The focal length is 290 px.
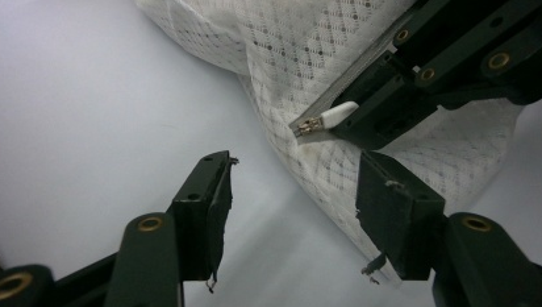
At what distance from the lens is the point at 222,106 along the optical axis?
0.595 feet

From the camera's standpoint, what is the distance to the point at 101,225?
0.143m

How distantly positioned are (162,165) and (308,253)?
9.2 centimetres

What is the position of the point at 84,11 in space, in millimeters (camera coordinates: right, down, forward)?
(-152, -116, 232)

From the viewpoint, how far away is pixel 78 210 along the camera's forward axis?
14.7 cm

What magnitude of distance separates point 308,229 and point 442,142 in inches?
3.42

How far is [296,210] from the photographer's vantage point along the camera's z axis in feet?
0.480

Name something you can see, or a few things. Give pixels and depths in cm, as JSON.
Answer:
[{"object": "bag", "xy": [322, 48], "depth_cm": 13.7}]

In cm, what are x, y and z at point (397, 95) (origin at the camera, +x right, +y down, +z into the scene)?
(5.0, -2.3, 11.3)

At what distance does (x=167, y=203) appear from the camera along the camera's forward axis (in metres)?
0.149

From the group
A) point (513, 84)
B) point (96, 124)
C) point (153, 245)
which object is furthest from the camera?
point (96, 124)

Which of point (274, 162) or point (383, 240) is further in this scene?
point (274, 162)

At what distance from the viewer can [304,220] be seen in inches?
5.64

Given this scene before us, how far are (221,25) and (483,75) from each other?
11.8 centimetres

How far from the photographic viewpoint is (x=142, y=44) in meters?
0.211

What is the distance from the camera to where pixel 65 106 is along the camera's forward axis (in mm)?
182

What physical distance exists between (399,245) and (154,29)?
22.6 centimetres

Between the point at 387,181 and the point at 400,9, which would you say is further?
the point at 400,9
